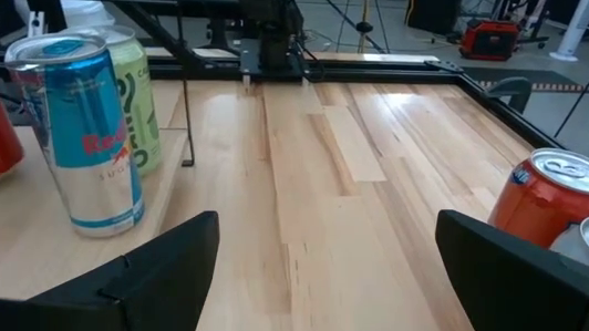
Q1. Need to know the nearer one: the blue can seen at (59, 63) or the green can seen at (127, 53).
A1. The blue can sits closer.

Q2. What's the span of the blue can seen at (59, 63) along its longest direction, in cm?
A2. 13.9 centimeters.

